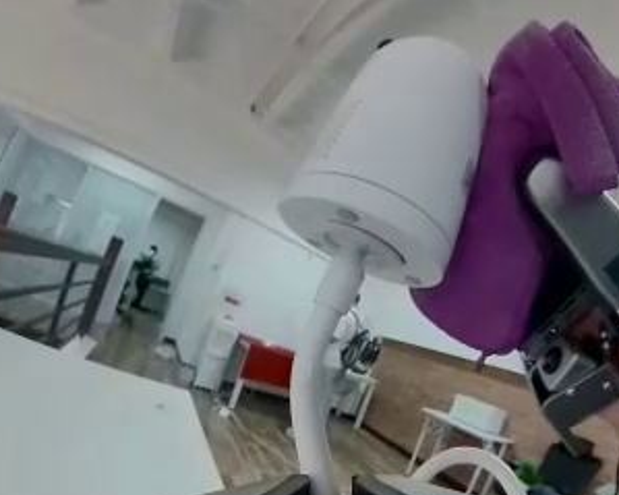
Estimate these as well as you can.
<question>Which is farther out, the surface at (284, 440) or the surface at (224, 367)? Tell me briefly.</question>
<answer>That would be the surface at (224, 367).</answer>
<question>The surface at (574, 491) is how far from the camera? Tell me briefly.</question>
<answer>About 153 centimeters.</answer>
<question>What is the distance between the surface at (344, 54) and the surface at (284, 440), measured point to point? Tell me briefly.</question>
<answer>Approximately 378 centimeters.</answer>
